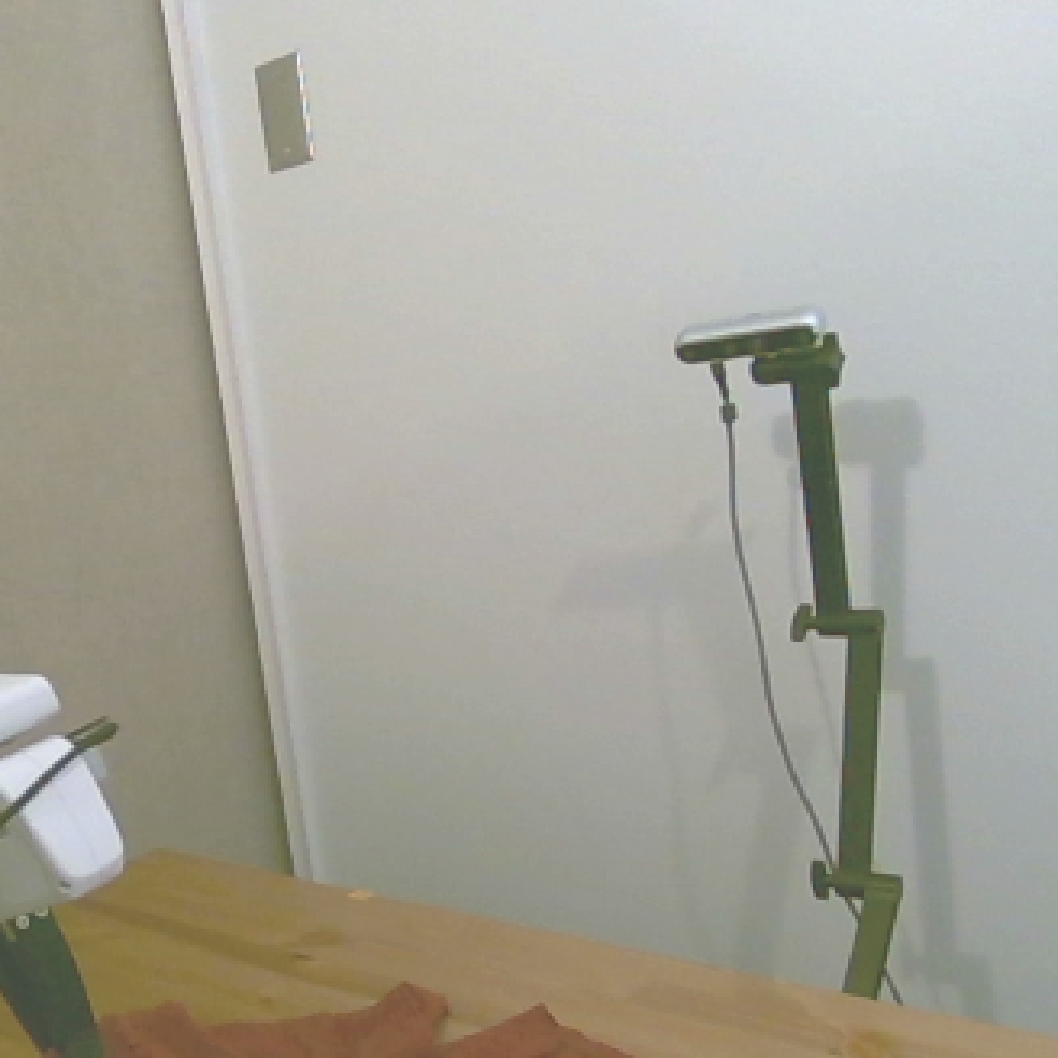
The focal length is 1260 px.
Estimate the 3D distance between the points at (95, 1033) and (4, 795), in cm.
15.9
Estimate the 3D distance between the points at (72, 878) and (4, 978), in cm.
11.8
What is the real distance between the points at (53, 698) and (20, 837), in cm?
6.8
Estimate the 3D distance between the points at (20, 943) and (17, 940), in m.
0.003
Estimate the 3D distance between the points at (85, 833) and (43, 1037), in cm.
13.9
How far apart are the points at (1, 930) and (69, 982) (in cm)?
4.4
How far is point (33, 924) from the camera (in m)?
0.63
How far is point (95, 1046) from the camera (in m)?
0.66
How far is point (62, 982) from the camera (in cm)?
64.6
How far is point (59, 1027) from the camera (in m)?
0.64
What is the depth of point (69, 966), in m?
0.65
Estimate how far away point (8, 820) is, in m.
0.59
